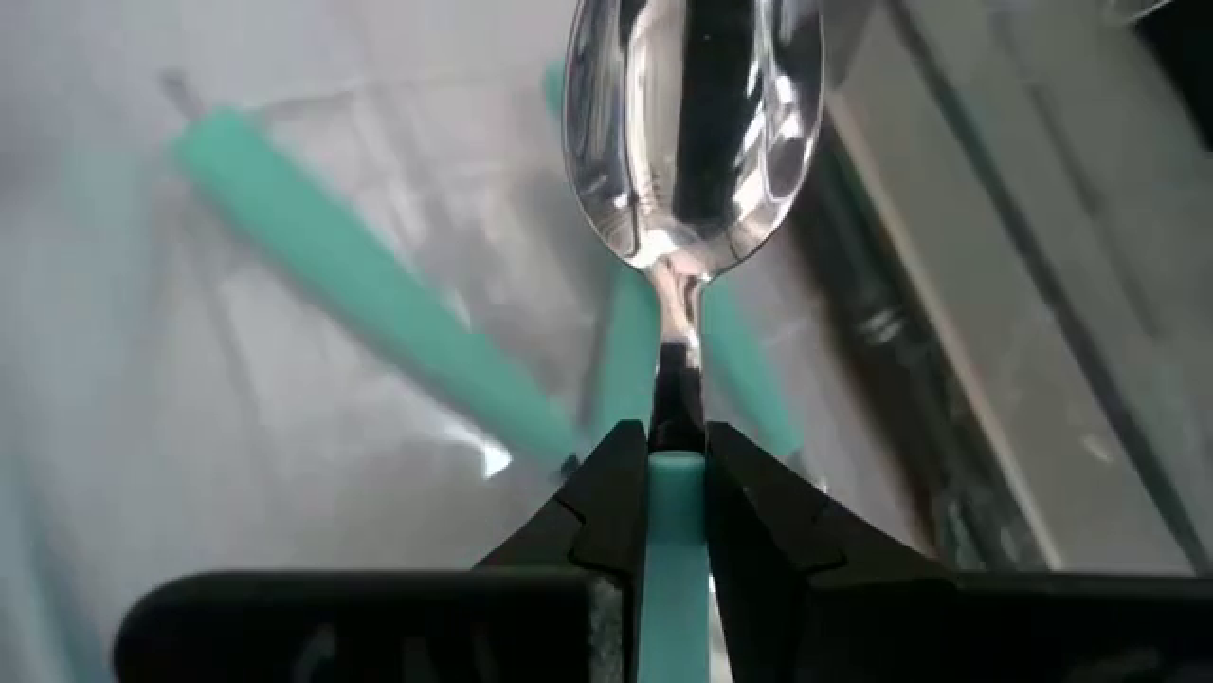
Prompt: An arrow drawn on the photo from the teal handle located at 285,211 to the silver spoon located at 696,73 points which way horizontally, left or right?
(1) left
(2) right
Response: 2

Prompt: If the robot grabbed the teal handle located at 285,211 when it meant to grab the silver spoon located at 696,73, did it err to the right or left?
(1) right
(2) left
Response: 2

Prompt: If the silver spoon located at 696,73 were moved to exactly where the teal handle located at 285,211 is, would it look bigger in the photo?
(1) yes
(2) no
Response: 2

